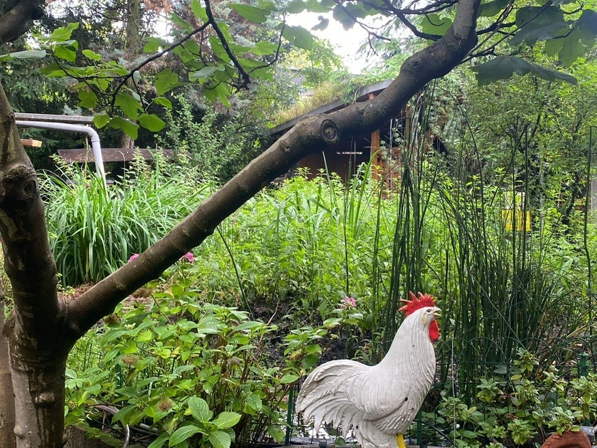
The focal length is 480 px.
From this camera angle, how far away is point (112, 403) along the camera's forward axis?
5.47ft

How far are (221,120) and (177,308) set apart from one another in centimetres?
897

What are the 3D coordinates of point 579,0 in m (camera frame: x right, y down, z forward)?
(0.50, -0.40, 0.82)

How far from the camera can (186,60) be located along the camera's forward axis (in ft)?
3.37

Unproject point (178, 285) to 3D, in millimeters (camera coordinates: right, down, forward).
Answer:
(-422, 217, 1720)

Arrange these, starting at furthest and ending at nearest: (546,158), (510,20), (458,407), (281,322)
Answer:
(546,158), (281,322), (458,407), (510,20)

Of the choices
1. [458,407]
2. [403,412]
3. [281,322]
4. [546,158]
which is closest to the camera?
[403,412]

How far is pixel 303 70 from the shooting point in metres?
10.8

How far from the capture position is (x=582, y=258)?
2.87 m

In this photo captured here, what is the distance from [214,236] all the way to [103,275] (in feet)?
3.89

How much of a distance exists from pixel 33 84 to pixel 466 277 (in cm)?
937

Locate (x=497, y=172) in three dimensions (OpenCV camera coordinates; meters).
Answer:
(0.93, -0.24, 2.18)

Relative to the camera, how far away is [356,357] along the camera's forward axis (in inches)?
78.2

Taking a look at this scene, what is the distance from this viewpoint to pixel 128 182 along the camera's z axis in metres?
5.33

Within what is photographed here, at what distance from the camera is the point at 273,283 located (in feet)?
8.71

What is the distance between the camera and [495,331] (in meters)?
1.75

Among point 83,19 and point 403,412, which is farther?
point 83,19

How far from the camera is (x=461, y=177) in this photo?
1.80m

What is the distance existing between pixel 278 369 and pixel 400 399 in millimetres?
486

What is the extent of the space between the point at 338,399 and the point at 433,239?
3.19 feet

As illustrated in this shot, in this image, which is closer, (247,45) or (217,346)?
(247,45)

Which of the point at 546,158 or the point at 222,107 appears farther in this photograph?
the point at 222,107

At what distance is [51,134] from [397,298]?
9707 millimetres
